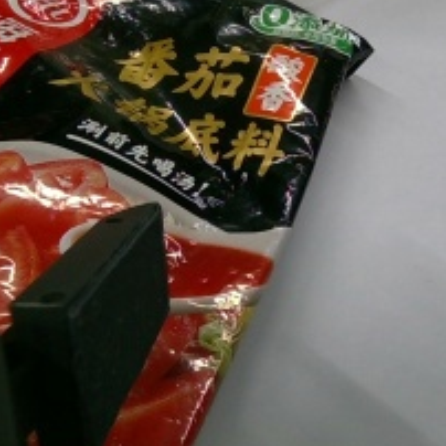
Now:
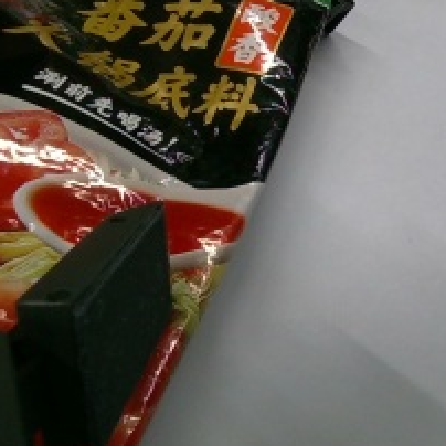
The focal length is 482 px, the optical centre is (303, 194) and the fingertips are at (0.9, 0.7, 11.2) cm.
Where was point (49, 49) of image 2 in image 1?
[90, 100]
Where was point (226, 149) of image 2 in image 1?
[255, 193]
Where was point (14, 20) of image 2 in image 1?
[58, 73]
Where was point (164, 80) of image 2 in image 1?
[195, 126]
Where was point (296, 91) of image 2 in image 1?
[320, 137]
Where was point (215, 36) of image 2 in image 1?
[243, 85]
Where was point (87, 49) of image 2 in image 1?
[124, 98]
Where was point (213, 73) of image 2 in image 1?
[241, 121]
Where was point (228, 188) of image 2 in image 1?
[257, 232]
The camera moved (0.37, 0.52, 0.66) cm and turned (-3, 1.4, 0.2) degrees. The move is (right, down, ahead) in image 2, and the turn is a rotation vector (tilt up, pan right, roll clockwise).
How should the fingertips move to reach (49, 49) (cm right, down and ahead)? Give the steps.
Same point in image 1: (90, 100)
Lens distortion: small
With the camera's turn undone = (90, 100) rotated by (3, -1.4, -0.2) degrees = (73, 73)
Disparity in x = 73 - 49 = 24 px
Pixels from centre = 73 - 303 = -230 px
Depth = (focal length * move right - pixels from centre * move ahead) / disparity = (482 * 0.37 - (-230) * 0.66) / 24 = (178.34 - (-151.8)) / 24 = 330.14 / 24 = 13.8 cm
Right of the camera = (x - centre x) * depth / focal length = (49 - 303) * 13.8 / 482 = -7.3 cm
Down from the camera = (y - centre y) * depth / focal length = (49 - 194) * 13.8 / 482 = -4.2 cm
Offset = (right, down, depth) - fingertips = (-7.3, -4.2, 13.8) - (0.9, 0.7, 11.2) = (-8.2, -4.9, 2.6) cm
Between the fingers? no
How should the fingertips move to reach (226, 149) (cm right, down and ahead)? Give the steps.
Same point in image 1: (255, 193)
Lens distortion: small
With the camera's turn undone = (255, 193) rotated by (3, -1.4, -0.2) degrees = (243, 168)
Disparity in y = 168 - 149 = 19 px
Pixels from centre = 168 - 194 = -26 px
Depth = (focal length * move down - pixels from centre * move ahead) / disparity = (482 * 0.52 - (-26) * 0.66) / 19 = (250.64 - (-17.16)) / 19 = 267.8 / 19 = 14.1 cm
Right of the camera = (x - centre x) * depth / focal length = (226 - 303) * 14.1 / 482 = -2.3 cm
Down from the camera = (y - centre y) * depth / focal length = (149 - 194) * 14.1 / 482 = -1.3 cm
Offset = (right, down, depth) - fingertips = (-2.3, -1.3, 14.1) - (0.9, 0.7, 11.2) = (-3.2, -2.0, 2.9) cm
Between the fingers? no
